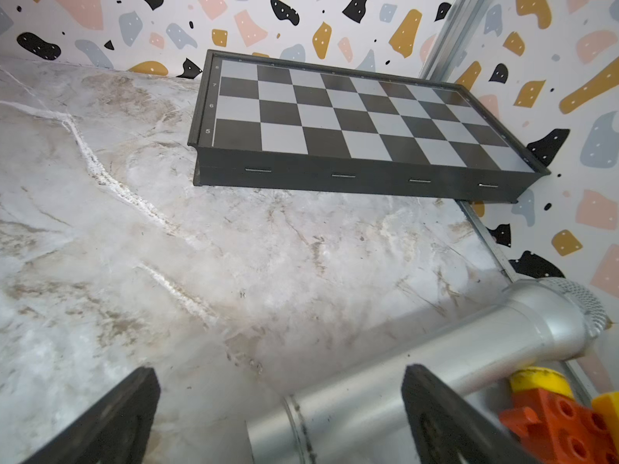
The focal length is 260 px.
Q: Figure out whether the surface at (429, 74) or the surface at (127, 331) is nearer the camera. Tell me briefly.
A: The surface at (127, 331) is nearer the lens.
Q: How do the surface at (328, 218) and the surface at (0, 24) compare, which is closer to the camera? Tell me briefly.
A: The surface at (328, 218), I think.
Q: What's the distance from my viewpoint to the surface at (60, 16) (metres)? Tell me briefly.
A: The surface at (60, 16) sits about 0.297 m away.
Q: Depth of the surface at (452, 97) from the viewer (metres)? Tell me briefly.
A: Around 0.368 m.
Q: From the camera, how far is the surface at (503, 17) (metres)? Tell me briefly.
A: The camera is 0.346 m from the surface at (503, 17).
